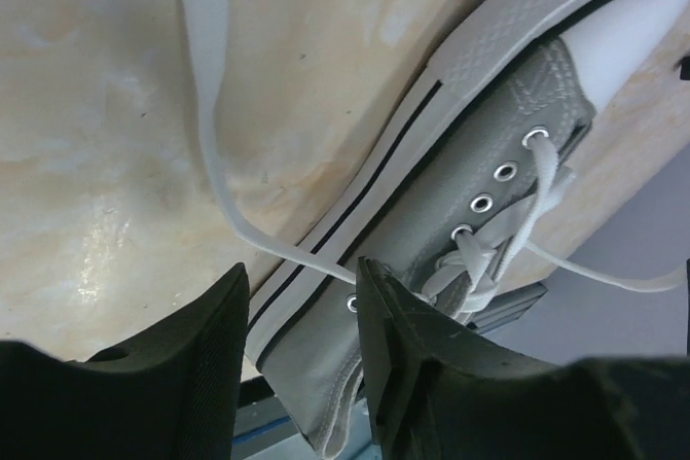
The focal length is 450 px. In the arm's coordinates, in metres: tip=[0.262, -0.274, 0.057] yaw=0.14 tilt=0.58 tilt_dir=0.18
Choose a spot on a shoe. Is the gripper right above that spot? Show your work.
Shoe: pixel (456, 186)
Where the gripper would land: (249, 195)
Gap right in the image ~ 0.066 m
Gap up in the image ~ 0.007 m
Image right, in the arm's axes = (cos(yaw), sin(yaw)) = (cos(0.14), sin(0.14)) = (0.990, 0.140)
Image up, in the arm's axes = (-sin(yaw), cos(yaw)) = (-0.140, 0.990)
Move = gap right * image right + gap up * image up = 0.066 * (0.990, 0.140) + 0.007 * (-0.140, 0.990) = (0.064, 0.016) m
Goal = tip + move = (0.262, -0.274) + (0.064, 0.016) = (0.326, -0.258) m
Length of the move = sqrt(0.064**2 + 0.016**2) = 0.066 m
Lined up (within 0.02 m)? 0.066 >= 0.02, so no
